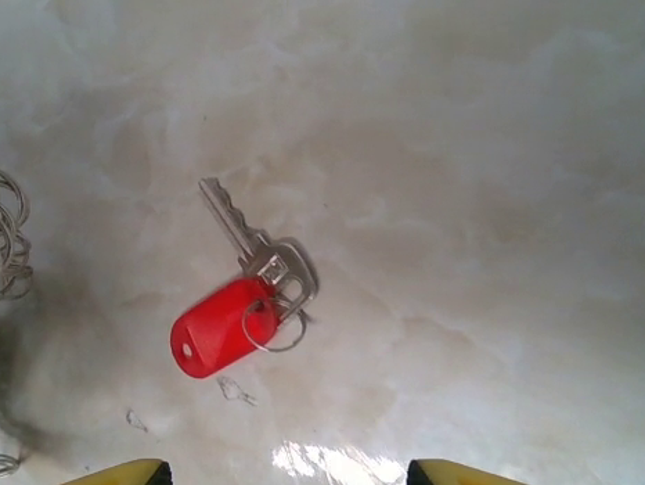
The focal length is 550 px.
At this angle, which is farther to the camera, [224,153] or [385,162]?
[224,153]

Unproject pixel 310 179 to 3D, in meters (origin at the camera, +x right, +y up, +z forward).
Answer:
(-0.003, 0.018, 0.157)

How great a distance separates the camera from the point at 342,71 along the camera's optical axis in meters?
0.15

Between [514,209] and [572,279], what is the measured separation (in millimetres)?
20

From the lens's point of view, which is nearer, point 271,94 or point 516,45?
point 516,45

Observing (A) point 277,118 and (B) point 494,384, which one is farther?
(A) point 277,118

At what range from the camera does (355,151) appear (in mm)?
149

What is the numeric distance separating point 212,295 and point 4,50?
0.493 ft

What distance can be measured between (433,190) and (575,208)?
0.106ft

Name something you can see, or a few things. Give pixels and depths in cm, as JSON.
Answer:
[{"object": "key", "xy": [217, 330], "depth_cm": 16.5}]

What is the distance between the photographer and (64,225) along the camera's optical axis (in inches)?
8.37

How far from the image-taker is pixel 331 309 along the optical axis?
15.5 cm

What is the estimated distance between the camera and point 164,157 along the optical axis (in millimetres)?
184

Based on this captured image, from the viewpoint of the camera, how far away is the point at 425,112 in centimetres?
14.0

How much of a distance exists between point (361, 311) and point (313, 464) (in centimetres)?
5.1

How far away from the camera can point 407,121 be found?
14.2 cm

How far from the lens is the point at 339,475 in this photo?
0.16 metres

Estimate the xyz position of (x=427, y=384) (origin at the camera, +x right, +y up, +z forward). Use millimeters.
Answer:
(27, -37, 142)
